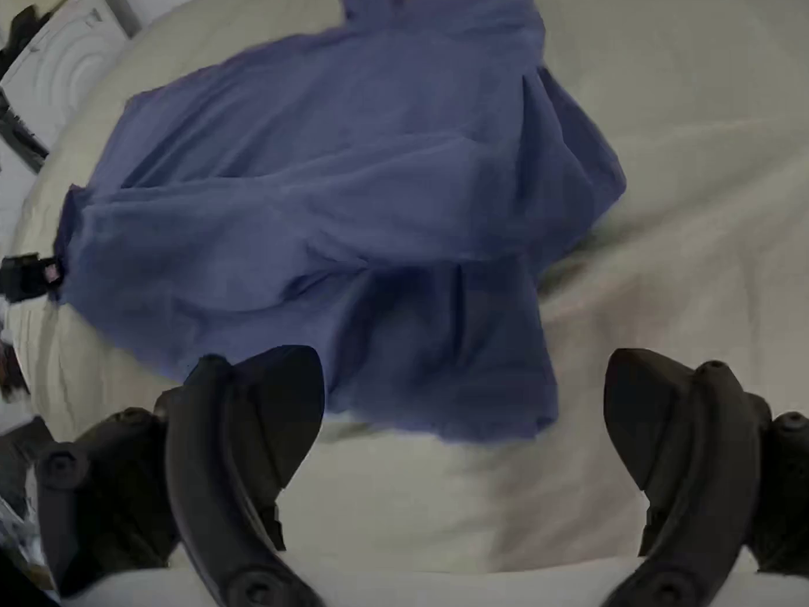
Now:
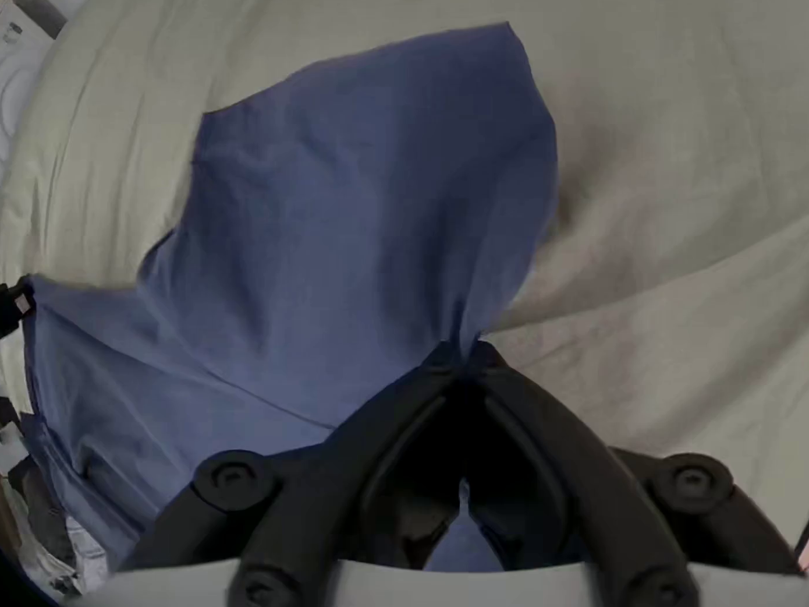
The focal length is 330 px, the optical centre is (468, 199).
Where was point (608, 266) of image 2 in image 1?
[589, 113]
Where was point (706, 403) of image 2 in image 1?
[686, 210]
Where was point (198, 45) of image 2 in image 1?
[312, 21]
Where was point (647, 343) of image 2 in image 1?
[623, 157]
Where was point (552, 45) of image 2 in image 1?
[554, 20]
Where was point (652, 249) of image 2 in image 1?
[619, 108]
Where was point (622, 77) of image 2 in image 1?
[597, 34]
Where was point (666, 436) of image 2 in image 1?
[657, 230]
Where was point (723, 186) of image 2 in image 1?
[669, 84]
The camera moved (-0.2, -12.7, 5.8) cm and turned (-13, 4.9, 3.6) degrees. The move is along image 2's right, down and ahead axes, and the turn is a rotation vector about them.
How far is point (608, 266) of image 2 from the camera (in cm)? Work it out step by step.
Same point in image 1: (589, 113)
Lens distortion: too large to triangulate
Depth by eye ≈ 12.3 cm
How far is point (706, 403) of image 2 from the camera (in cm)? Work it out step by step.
Same point in image 1: (686, 210)
Lens distortion: too large to triangulate
Depth by eye ≈ 10.3 cm
